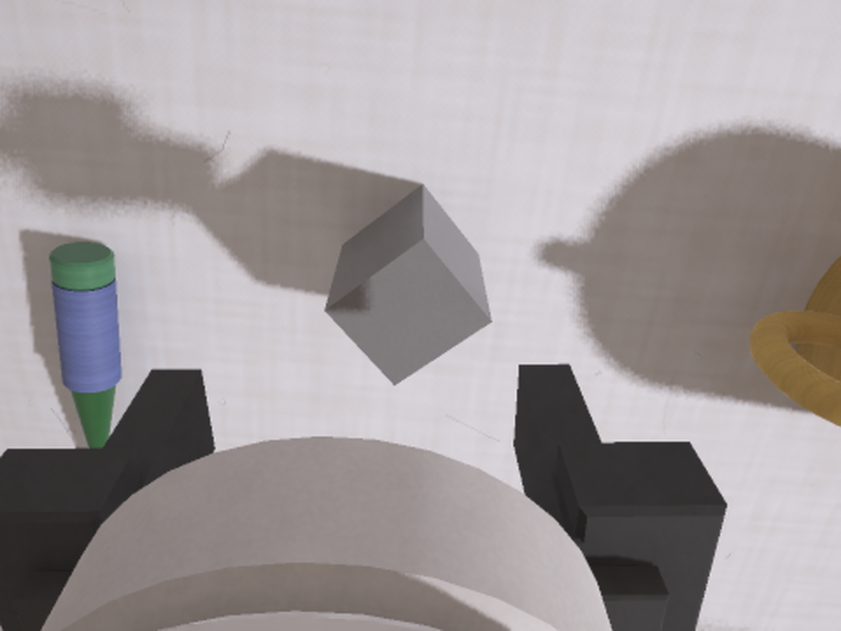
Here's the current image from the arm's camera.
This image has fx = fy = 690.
[request] Find the distance between the marker and the camera.
[reply] about 22.0 cm
[request] Side of the marker with respect to the end effector: left or right?
[reply] left
[request] State whether the point at (724, 60) appears left or right of the gripper.
[reply] right
[request] Does the block lie closer than 2 cm to the tips of the claw? (yes/no)
[reply] no
[request] How far away is the point at (7, 311) from the hand's fingertips?
[reply] about 16.0 cm
[request] Ignoring left-right and up-down, how far ahead of the fingers along the gripper's pointing direction is the point at (724, 60)?
[reply] about 8.8 cm
